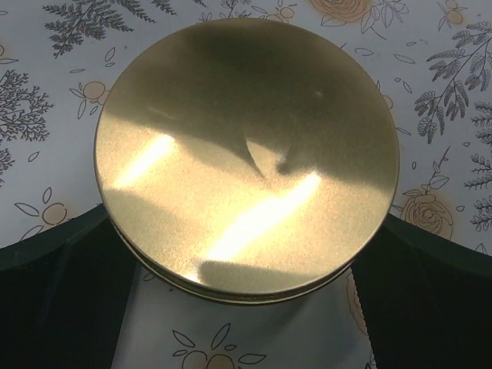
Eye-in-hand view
**Give the depth of the round gold lid relative to the camera. (Unit: mm) Number only.**
91

**Before I do anything, I need to know how wide the round gold lid is. (Unit: mm) Number only.**
78

